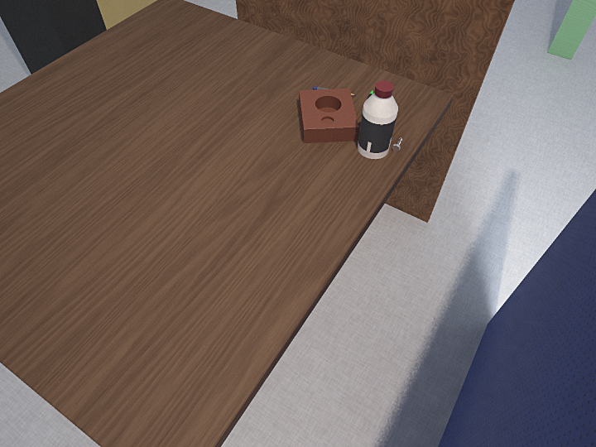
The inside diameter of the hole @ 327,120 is 0.02 m.
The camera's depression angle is 53 deg.
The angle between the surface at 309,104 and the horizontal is 0 deg.
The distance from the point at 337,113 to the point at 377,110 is 0.12 m.
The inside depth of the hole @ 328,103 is 0.03 m.
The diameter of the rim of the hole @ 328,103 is 0.05 m.
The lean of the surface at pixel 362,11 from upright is 0 deg.
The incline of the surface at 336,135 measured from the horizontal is 90 deg.
